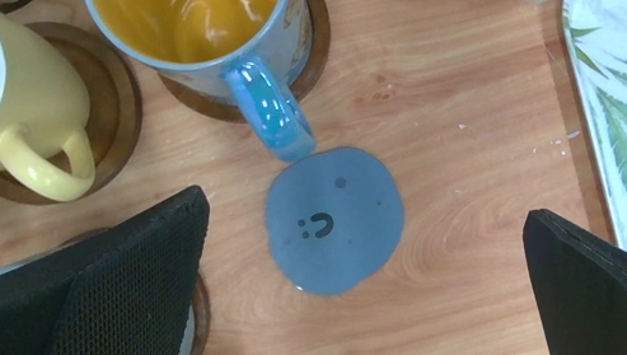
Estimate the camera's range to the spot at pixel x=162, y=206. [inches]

5.5 inches

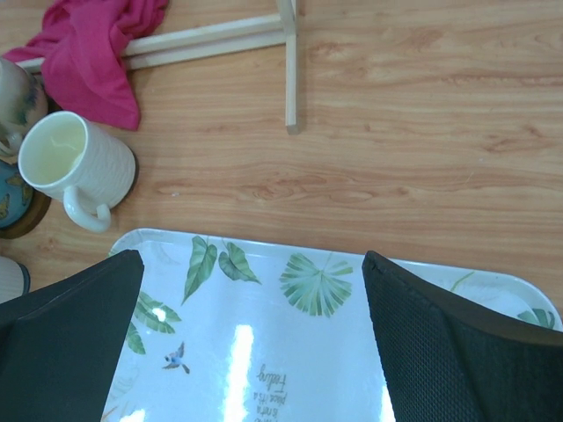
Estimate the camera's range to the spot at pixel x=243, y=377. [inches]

14.4 inches

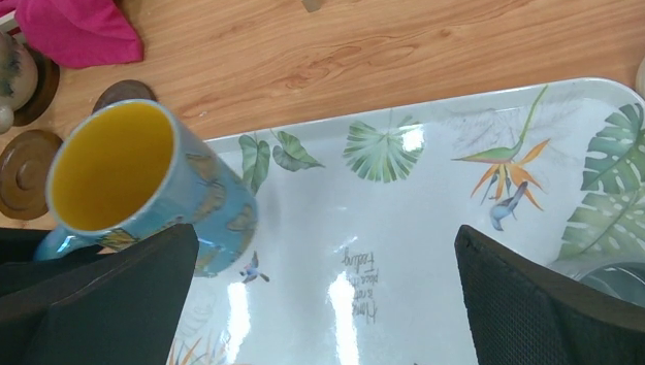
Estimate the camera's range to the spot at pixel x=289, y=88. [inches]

17.6 inches

